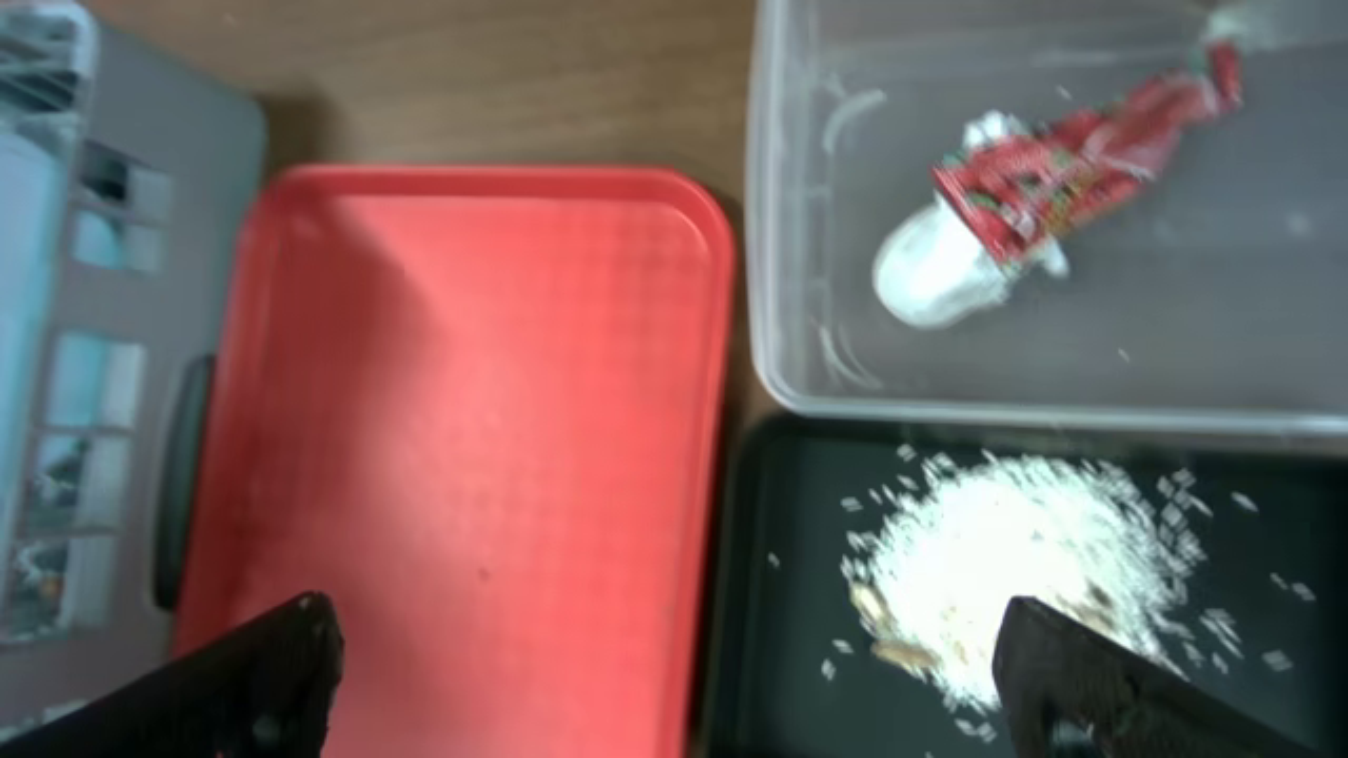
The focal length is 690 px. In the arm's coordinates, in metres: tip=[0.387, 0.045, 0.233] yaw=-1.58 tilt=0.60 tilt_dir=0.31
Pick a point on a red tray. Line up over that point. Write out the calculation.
Red tray: pixel (466, 403)
Spot straight below the gripper: (773, 516)
Error right in the image ≈ -0.164 m
Error up in the image ≈ 0.057 m
Image right, in the arm's axes = (cos(yaw), sin(yaw)) = (cos(-1.58), sin(-1.58)) = (-0.009, -1.000)
Image up, in the arm's axes = (-sin(yaw), cos(yaw)) = (1.000, -0.009)
Move = error right × image right + error up × image up = -0.164 × (-0.009, -1.000) + 0.057 × (1.000, -0.009) = (0.058, 0.163) m
New position = tip + move = (0.387, 0.045) + (0.058, 0.163) = (0.445, 0.208) m
Distance to move = √(0.058² + 0.163²) = 0.173 m
Lined up to begin with (within 0.02 m)? 0.173 ≥ 0.02, so no
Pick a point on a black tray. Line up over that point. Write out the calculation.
Black tray: pixel (788, 714)
Spot straight below the gripper: (773, 516)
Error right in the image ≈ 0.006 m
Error up in the image ≈ -0.091 m
Image right, in the arm's axes = (cos(yaw), sin(yaw)) = (cos(-1.58), sin(-1.58)) = (-0.009, -1.000)
Image up, in the arm's axes = (-sin(yaw), cos(yaw)) = (1.000, -0.009)
Move = error right × image right + error up × image up = 0.006 × (-0.009, -1.000) + (-0.091) × (1.000, -0.009) = (-0.091, -0.005) m
New position = tip + move = (0.387, 0.045) + (-0.091, -0.005) = (0.296, 0.040) m
Distance to move = √((-0.091)² + (-0.005)²) = 0.091 m
Lined up to begin with (within 0.02 m)? 0.091 ≥ 0.02, so no
